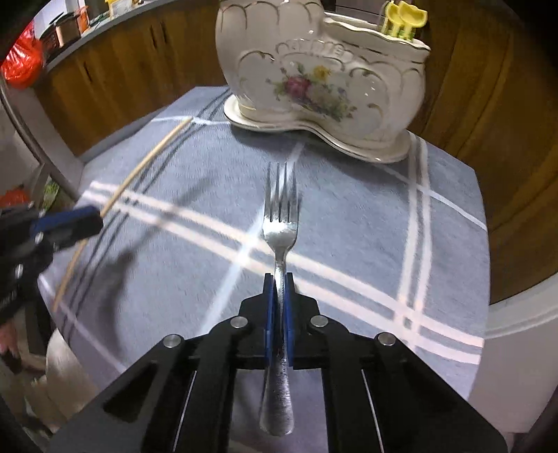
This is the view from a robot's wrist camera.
At what distance from the camera does the spot at 120,100 appear, in cm? No need to be exact. Format: JSON
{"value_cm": 81}
Of the spot at 281,271 and the spot at 123,109, which lies nearer to the camera? Format: JSON
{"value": "spot at 281,271"}
Compare the spot at 115,341 with the spot at 126,97: which one is closer to the camera? Format: JSON
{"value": "spot at 115,341"}
Could you tell me how far apart the spot at 120,100 and the spot at 126,97 really are, in cm? No need to be exact. Format: JSON
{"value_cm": 4}
Guess how far the spot at 287,304 is from the lens. In cm, please. No need to be exact. Format: JSON
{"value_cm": 9}
What's the straight distance from the spot at 123,109 over to the spot at 287,304, in cm? No need to be exact. Format: JSON
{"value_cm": 139}
Estimate the distance from the camera to the spot at 125,269. In cm, please. No need to be exact. Format: JSON
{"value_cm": 13}
Please determine how far apart the spot at 281,271 and the spot at 125,269 are. In cm, please. No need to be exact. Format: JSON
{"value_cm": 12}
